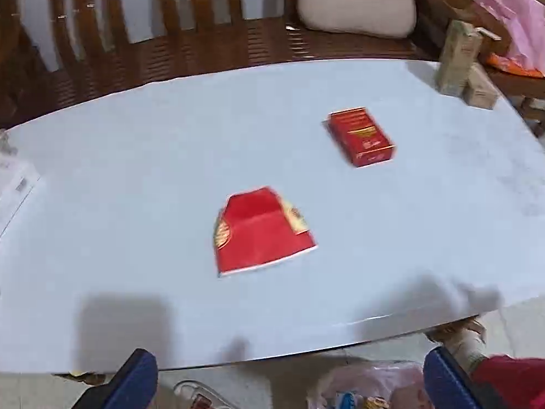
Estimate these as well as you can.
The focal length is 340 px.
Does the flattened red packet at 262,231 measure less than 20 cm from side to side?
yes
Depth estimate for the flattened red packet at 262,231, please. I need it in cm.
34.5 cm
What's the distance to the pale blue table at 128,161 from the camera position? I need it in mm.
426 mm
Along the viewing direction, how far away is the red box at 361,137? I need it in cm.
40.9 cm
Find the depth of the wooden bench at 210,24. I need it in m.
1.040 m
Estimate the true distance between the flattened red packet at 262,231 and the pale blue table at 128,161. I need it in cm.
24.2 cm
